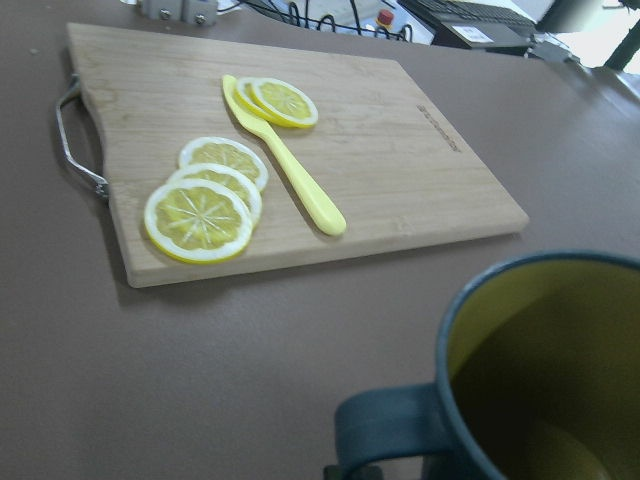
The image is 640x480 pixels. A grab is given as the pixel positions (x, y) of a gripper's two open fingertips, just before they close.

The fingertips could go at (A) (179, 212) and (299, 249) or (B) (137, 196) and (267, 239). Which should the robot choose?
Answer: B

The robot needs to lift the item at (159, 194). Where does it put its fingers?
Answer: [[138, 188], [270, 239]]

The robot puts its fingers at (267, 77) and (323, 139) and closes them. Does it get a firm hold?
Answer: Yes

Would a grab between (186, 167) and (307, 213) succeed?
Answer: No

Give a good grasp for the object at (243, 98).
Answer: [[223, 89], [322, 126]]

